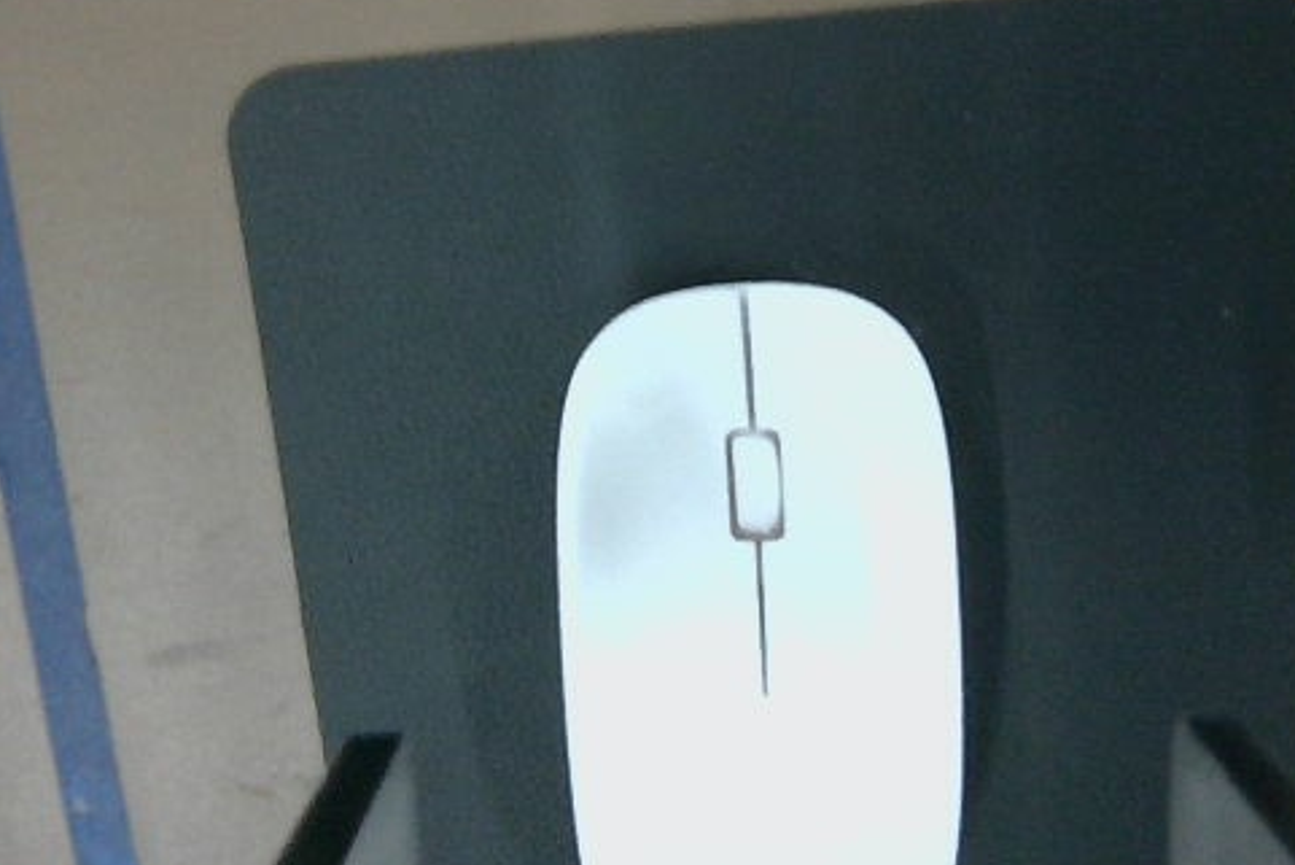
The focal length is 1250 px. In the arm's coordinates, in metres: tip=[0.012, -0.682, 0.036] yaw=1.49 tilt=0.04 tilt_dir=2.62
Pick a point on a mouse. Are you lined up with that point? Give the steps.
Mouse: at (757, 602)
Going straight down, the gripper lands at: (767, 676)
Error right in the picture ≈ -0.002 m
Error up in the picture ≈ 0.011 m
Picture right, in the arm's axes = (cos(yaw), sin(yaw)) = (cos(1.49), sin(1.49)) = (0.081, 0.997)
Picture up, in the arm's axes = (-sin(yaw), cos(yaw)) = (-0.997, 0.081)
Move = error right · picture right + error up · picture up = -0.002 · (0.081, 0.997) + 0.011 · (-0.997, 0.081) = (-0.011, -0.001) m
Goal = tip + move = (0.012, -0.682) + (-0.011, -0.001) = (0.001, -0.683) m
Distance to move = √((-0.011)² + (-0.001)²) = 0.011 m
Lined up (within 0.02 m)? 0.011 < 0.02, so yes
